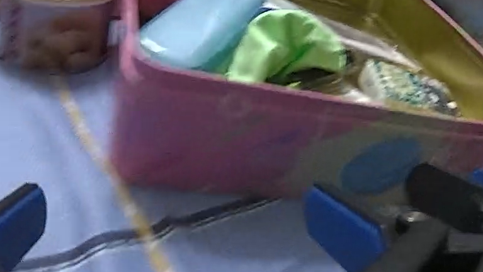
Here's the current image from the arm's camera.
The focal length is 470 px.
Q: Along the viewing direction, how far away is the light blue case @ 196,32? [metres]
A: Roughly 0.291 metres
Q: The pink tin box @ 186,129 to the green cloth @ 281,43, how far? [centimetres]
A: Roughly 10.1 centimetres
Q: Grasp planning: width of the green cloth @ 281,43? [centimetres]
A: Roughly 4.0 centimetres
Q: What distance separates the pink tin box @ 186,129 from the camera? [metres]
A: Roughly 0.208 metres
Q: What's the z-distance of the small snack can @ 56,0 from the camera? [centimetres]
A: Roughly 26.7 centimetres
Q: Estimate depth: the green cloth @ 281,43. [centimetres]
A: Roughly 27.8 centimetres
